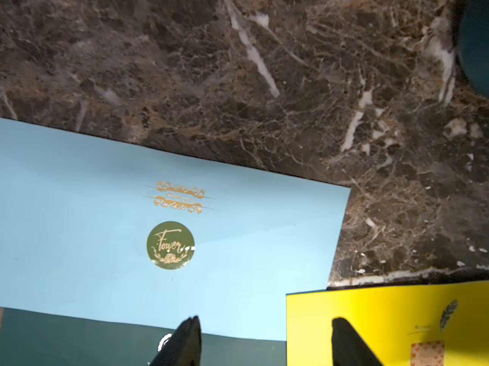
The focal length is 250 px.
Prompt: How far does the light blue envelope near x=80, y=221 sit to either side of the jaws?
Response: Looks like 11.3 cm left.

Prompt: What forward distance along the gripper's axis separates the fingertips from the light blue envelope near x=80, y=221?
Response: The light blue envelope near x=80, y=221: 7.1 cm.

